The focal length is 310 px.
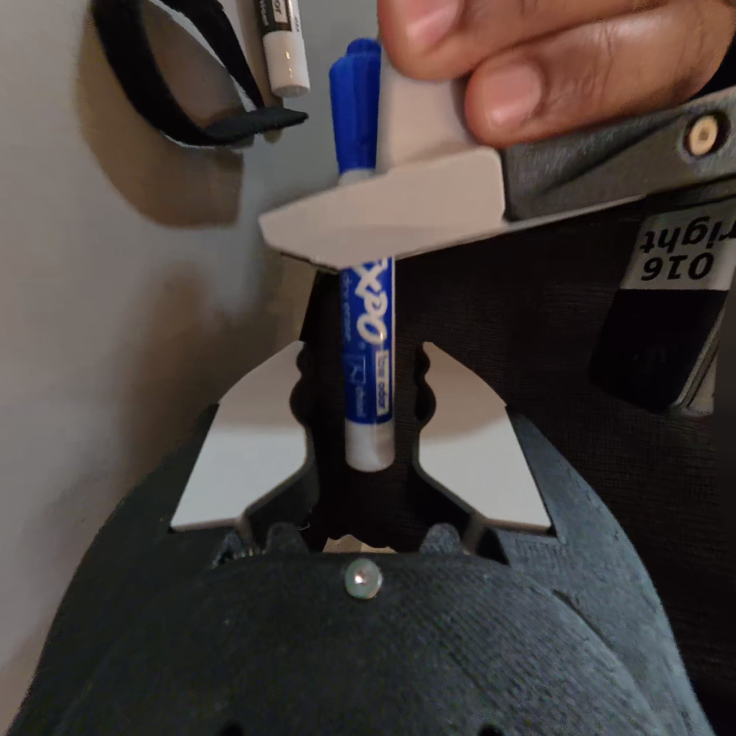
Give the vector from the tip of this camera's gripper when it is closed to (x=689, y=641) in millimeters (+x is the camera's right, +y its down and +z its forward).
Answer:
(205, 182, 51)

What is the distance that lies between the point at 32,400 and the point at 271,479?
3.01 inches

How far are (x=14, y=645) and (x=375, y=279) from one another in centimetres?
15.0

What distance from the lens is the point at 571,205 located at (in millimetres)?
64

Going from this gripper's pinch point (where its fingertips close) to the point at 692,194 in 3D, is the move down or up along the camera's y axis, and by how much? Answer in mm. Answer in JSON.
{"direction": "up", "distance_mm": 42}

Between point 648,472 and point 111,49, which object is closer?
point 111,49

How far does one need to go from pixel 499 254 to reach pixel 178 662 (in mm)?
242

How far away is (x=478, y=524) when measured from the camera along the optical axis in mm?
63

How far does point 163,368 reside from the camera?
12.0cm

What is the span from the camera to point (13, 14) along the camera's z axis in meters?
0.075

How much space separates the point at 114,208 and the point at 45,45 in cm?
3.8

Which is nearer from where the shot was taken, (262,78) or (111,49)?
(111,49)

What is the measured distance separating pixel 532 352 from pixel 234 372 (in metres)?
0.233

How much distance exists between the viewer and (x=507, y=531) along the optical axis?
6.1 cm

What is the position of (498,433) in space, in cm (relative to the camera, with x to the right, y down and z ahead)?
(3.5, 1.8, 8.2)

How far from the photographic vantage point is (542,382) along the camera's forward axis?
0.833 ft

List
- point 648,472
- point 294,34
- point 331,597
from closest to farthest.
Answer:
point 331,597, point 294,34, point 648,472

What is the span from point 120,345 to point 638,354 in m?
0.200

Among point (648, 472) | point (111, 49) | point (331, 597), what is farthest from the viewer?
point (648, 472)

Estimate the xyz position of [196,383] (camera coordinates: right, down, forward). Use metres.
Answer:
(-0.075, 0.007, 0.134)

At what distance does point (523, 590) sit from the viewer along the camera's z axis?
0.049m

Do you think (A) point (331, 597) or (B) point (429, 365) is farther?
(B) point (429, 365)

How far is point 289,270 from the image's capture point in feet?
0.590

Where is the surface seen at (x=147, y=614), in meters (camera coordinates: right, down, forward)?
(-0.034, 0.038, 0.048)

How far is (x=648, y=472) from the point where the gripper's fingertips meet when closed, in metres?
0.184

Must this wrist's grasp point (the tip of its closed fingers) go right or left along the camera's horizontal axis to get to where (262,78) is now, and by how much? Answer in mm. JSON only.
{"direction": "left", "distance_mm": 48}

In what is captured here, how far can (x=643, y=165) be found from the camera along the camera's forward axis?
60 millimetres
